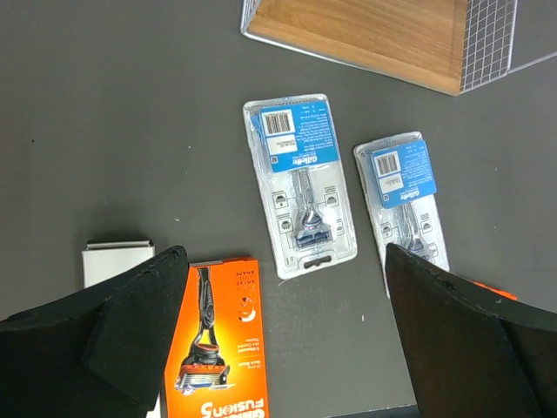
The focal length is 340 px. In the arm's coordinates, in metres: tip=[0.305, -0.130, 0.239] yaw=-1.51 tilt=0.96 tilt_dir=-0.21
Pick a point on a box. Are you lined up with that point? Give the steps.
Box: pixel (215, 378)
Where the gripper would land if lowered straight down: (213, 236)
Offset right in the picture ≈ -0.001 m
Offset up in the picture ≈ -0.141 m
Picture right, in the arm's axes = (cos(yaw), sin(yaw)) = (cos(-1.51), sin(-1.51)) = (0.061, -0.998)
Picture up, in the arm's axes = (-sin(yaw), cos(yaw)) = (0.998, 0.061)
Move = offset right × picture right + offset up × picture up = -0.001 × (0.061, -0.998) + (-0.141) × (0.998, 0.061) = (-0.141, -0.008) m
Target = tip + move = (0.305, -0.130) + (-0.141, -0.008) = (0.164, -0.138) m
Length of the move = √((-0.141)² + (-0.008)²) = 0.141 m
Lined up (within 0.02 m)? 0.141 ≥ 0.02, so no
